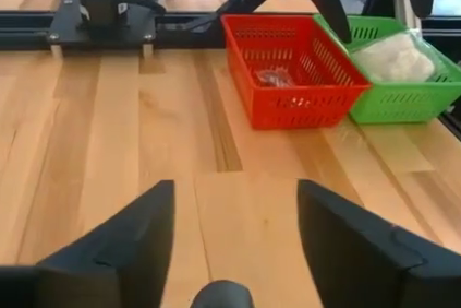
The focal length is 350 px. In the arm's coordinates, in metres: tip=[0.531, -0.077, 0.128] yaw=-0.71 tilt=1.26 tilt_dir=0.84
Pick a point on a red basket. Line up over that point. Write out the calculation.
Red basket: at (295, 72)
Going straight down, the gripper lands: below the image
Gap right in the image ≈ 0.102 m
Gap up in the image ≈ 0.316 m
Image right, in the arm's axes = (cos(yaw), sin(yaw)) = (cos(-0.71), sin(-0.71)) = (0.758, -0.652)
Image up, in the arm's axes = (-sin(yaw), cos(yaw)) = (0.652, 0.758)
Move = gap right × image right + gap up × image up = 0.102 × (0.758, -0.652) + 0.316 × (0.652, 0.758) = (0.283, 0.173) m
Target = tip + move = (0.531, -0.077) + (0.283, 0.173) = (0.814, 0.096) m
Length of the move = √(0.283² + 0.173²) = 0.332 m
Lined up before the move (within 0.02 m)? 0.332 ≥ 0.02, so no
